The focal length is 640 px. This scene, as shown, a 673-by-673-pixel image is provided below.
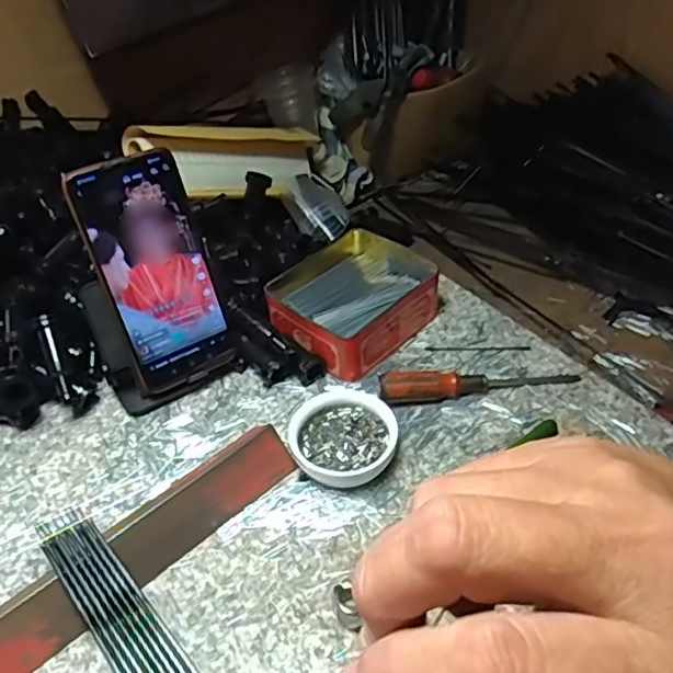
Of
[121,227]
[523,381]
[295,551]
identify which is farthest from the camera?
[523,381]

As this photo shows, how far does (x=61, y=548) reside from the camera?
36.9cm

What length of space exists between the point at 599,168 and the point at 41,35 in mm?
559

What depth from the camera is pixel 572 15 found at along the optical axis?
29.19 inches

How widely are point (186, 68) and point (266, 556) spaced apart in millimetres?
519

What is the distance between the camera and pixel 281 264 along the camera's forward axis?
0.563 meters

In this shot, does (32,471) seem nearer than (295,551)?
No

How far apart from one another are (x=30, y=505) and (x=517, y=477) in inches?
15.50

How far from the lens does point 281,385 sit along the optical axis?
0.512 m

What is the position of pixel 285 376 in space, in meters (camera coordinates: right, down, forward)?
(-0.041, 0.032, 0.519)

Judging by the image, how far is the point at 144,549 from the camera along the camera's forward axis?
40.2 centimetres

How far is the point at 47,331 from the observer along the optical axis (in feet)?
1.585

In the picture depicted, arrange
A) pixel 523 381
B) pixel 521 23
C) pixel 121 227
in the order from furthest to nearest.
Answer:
pixel 521 23 > pixel 523 381 > pixel 121 227

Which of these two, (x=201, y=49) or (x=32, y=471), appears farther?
(x=201, y=49)

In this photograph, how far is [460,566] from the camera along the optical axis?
12.6 cm

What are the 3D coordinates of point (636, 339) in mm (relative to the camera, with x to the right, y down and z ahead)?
(265, 2, 569)

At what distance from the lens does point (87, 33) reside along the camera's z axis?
553mm

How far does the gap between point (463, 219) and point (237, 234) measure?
27.5cm

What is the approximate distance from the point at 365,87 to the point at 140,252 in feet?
1.191

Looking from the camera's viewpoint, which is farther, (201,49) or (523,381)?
(201,49)

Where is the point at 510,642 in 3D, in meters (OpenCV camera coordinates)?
(0.033, 0.058, 0.121)

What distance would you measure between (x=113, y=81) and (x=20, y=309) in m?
0.298

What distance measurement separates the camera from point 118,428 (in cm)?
48.8
